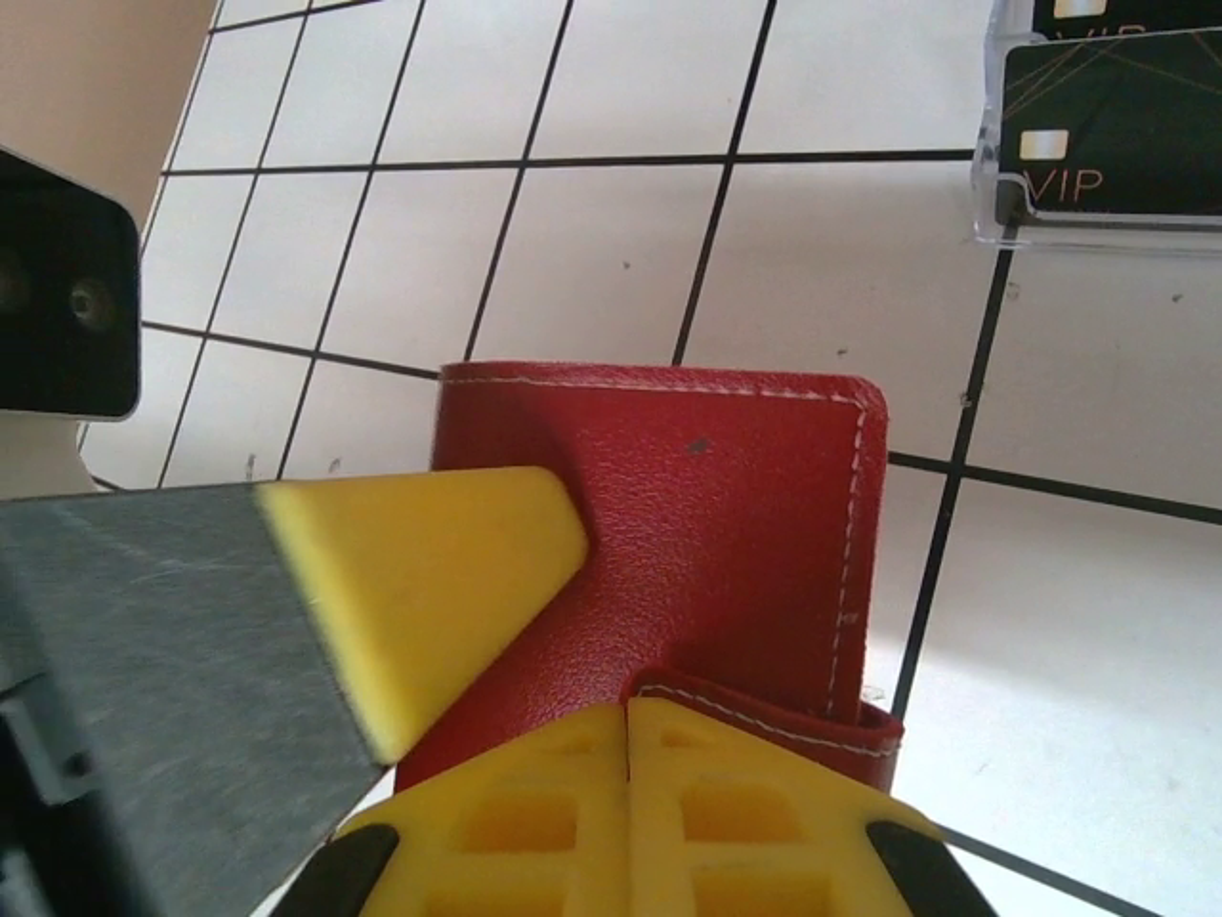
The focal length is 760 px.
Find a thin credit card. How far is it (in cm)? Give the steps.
Location: (1110, 119)
Opposite edges: (1110, 39), (1110, 213)
Apparent size = 213 - 39 = 174 px
Physical size ≈ 4.6 cm
Depth = focal length * physical size / apparent size = 760 * 4.6 / 174 = 20.1 cm
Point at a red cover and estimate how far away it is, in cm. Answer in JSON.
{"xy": [728, 488], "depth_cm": 10.2}
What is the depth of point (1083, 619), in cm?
19.9
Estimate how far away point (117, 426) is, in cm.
45.7
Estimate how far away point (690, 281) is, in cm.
27.8
